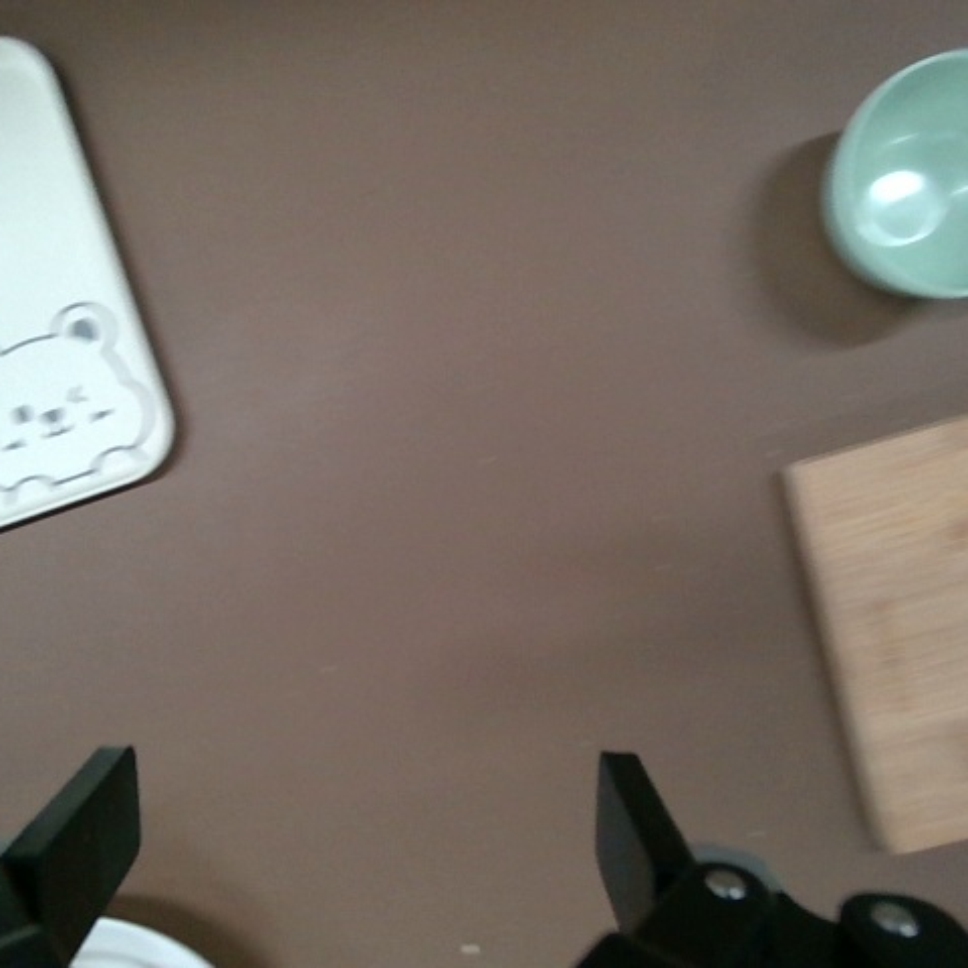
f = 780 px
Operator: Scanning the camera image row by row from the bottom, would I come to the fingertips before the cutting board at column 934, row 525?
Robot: Yes.
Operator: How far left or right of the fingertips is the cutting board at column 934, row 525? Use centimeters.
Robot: 30.2 cm to the right, approximately.
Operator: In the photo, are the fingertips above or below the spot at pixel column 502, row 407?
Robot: The fingertips appear below the spot at pixel column 502, row 407 in the photo.
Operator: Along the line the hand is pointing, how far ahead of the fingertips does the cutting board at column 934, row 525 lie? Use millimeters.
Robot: Close to 276 mm.
